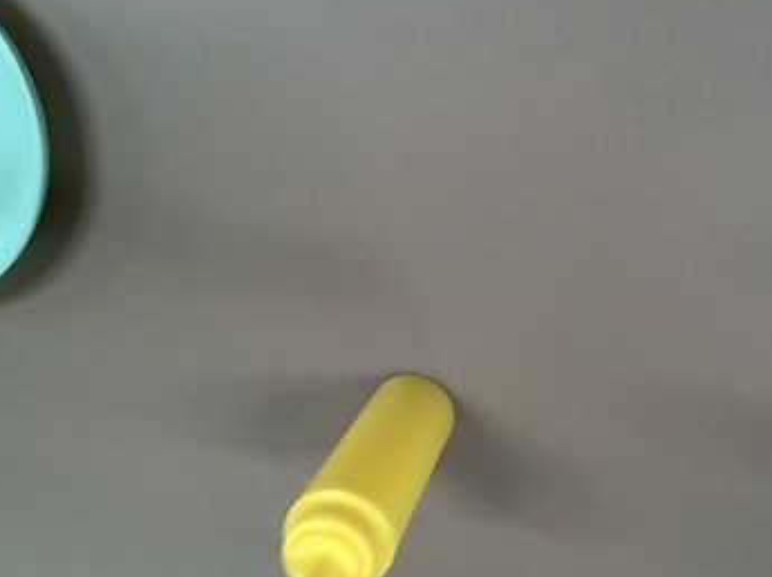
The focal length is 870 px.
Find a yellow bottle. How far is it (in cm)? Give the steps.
Location: (345, 528)
Edges: (289, 512), (399, 543)
Size in pixels = √((399 − 289)² + (543 − 512)²) = 114 px
Physical size ≈ 4.8 cm
Distance from the camera = focal length × physical size / size in pixels = 870 × 4.8 / 114 = 36.6 cm
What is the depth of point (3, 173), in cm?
47.1
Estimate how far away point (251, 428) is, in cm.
50.7
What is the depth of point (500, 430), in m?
0.484
